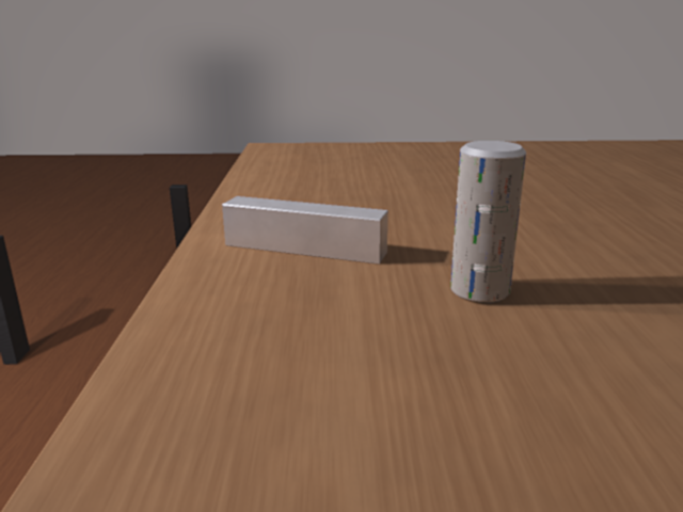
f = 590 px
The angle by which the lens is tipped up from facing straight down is 68 degrees.
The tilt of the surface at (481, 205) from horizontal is 90 degrees.
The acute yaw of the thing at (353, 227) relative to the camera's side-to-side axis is 18 degrees.
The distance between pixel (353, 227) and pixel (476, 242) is 14.2 cm.
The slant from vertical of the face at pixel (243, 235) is 0 degrees.
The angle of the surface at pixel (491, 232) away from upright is 0 degrees.
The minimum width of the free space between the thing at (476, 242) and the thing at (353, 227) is 8.4 cm.
